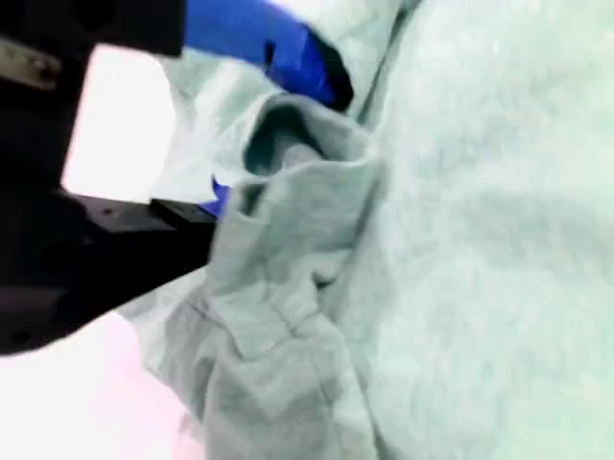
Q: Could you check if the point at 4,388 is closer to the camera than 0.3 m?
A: Yes
